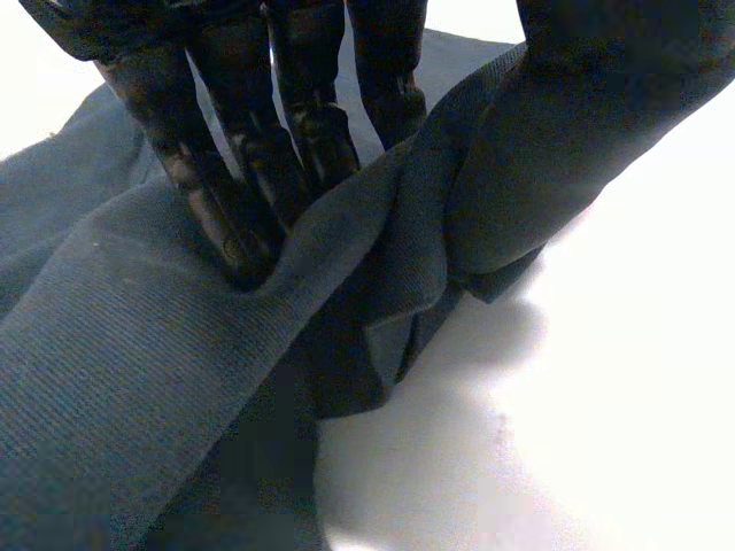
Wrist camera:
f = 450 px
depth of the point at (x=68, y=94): 64 cm
